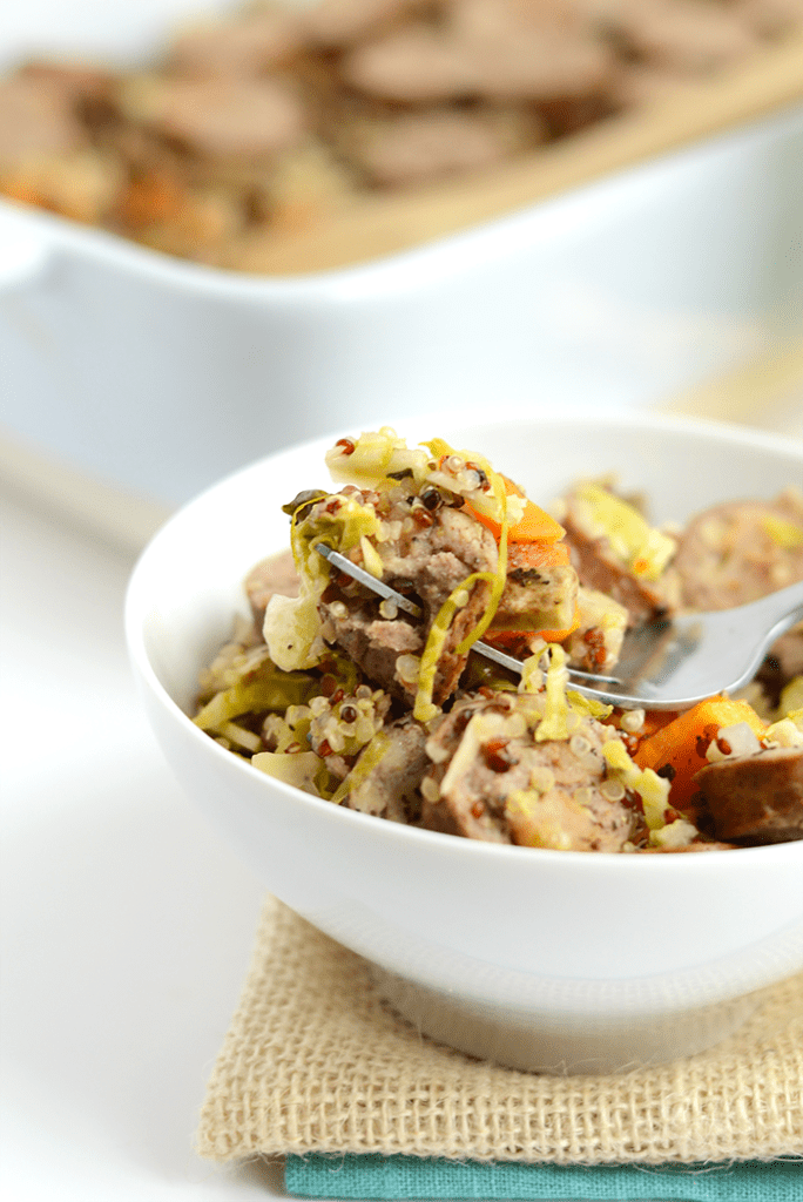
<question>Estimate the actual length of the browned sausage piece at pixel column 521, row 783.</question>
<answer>31 mm</answer>
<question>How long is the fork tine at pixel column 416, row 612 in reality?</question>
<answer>47 mm</answer>
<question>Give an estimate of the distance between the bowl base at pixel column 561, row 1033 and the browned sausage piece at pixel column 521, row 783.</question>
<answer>43 mm</answer>
